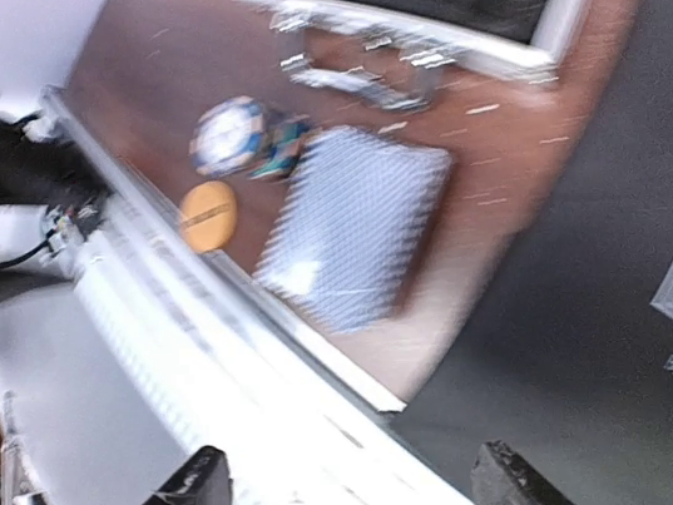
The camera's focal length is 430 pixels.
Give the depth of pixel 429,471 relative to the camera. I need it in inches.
Roughly 7.9 inches.
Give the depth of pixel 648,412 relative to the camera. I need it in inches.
Roughly 5.8 inches.
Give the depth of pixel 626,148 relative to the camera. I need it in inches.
Roughly 6.0 inches.
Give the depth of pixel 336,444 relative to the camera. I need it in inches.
Roughly 9.0 inches.
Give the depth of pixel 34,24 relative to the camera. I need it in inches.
Roughly 16.3 inches.
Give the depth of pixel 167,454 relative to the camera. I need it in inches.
Roughly 11.9 inches.
